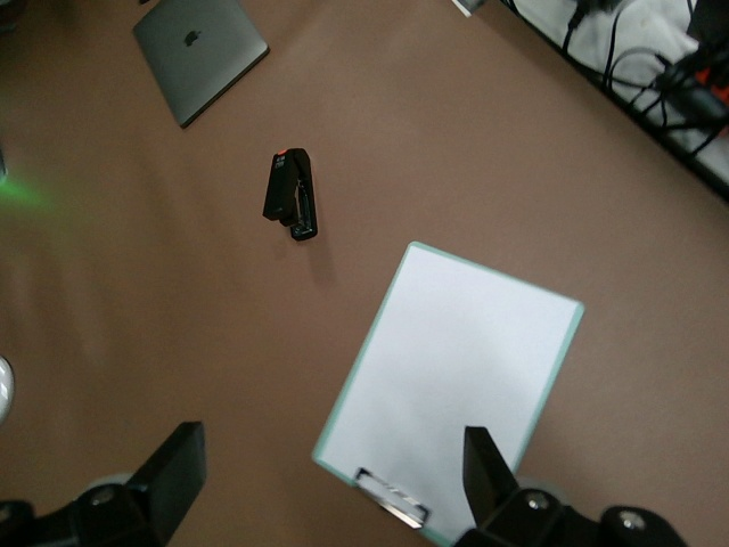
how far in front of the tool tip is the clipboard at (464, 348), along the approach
35.2 cm
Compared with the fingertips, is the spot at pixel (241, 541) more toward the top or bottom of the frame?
bottom
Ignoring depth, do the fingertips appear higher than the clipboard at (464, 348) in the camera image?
no
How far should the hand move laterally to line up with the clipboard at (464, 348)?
12.9 cm right
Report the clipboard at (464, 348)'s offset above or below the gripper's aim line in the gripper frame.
6.8 cm down
